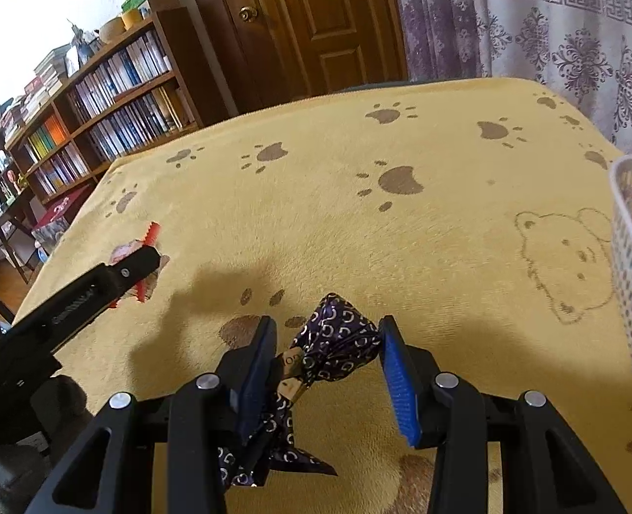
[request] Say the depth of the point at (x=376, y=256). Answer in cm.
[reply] Looks like 20.8 cm.
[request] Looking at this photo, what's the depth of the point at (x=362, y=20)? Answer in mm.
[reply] Depth: 905 mm.
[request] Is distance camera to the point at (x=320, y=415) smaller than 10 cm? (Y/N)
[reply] N
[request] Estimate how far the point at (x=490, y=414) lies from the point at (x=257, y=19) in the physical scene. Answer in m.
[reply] Around 1.357 m.
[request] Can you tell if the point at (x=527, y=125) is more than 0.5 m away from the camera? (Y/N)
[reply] N
